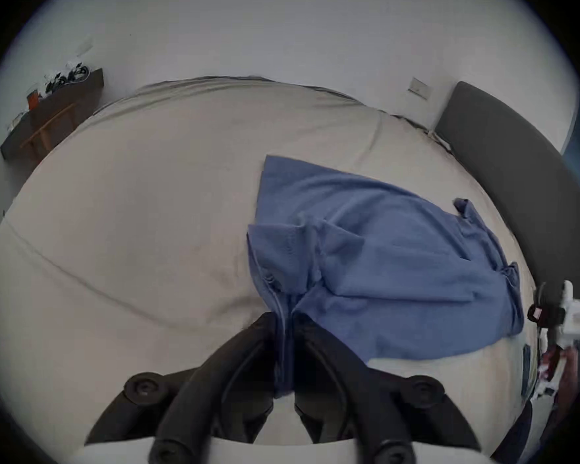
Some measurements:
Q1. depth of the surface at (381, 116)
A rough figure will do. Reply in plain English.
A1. In camera coordinates, the surface at (381, 116) has a depth of 0.77 meters.

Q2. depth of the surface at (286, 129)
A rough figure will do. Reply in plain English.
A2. In camera coordinates, the surface at (286, 129) has a depth of 0.38 meters.

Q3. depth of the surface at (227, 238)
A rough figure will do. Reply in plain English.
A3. In camera coordinates, the surface at (227, 238) has a depth of 0.19 meters.

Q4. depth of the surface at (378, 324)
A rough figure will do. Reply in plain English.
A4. In camera coordinates, the surface at (378, 324) has a depth of 0.16 meters.

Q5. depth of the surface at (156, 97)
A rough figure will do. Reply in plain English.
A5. In camera coordinates, the surface at (156, 97) has a depth of 0.47 meters.

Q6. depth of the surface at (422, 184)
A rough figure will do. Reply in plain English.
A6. In camera coordinates, the surface at (422, 184) has a depth of 0.37 meters.

